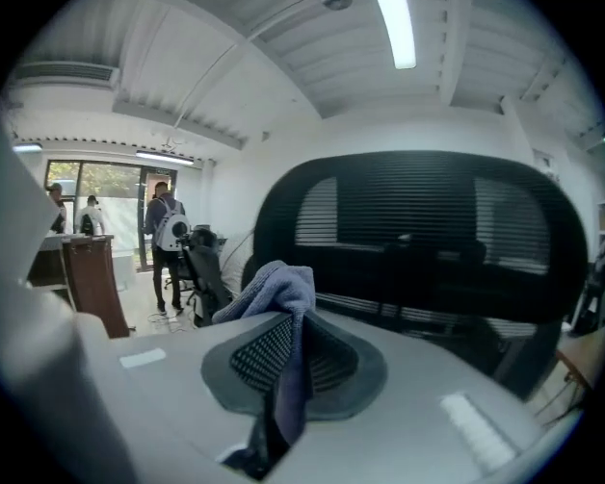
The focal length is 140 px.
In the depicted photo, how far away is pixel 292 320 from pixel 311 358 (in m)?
0.033

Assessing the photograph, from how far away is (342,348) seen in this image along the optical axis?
0.210ft

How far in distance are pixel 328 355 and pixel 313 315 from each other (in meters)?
0.029

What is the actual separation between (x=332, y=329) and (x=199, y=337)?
7.2 centimetres

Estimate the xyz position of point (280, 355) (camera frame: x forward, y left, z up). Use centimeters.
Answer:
(8.3, 1.4, -7.6)

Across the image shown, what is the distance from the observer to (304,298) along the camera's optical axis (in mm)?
102

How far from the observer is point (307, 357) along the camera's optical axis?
95mm

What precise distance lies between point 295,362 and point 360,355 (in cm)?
6.6

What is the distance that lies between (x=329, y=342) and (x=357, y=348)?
0.021m

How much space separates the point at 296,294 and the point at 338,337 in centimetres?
4.2

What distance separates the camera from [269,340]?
2.89 inches

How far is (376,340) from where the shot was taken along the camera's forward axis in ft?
0.206

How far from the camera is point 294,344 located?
0.309ft

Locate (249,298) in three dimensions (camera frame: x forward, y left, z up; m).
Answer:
(0.101, 0.040, -0.043)

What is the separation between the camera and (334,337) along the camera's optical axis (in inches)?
2.76

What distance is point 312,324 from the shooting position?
91 mm

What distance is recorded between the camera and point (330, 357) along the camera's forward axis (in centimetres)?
7.1

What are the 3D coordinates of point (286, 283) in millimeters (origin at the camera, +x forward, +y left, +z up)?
(101, 11, -30)
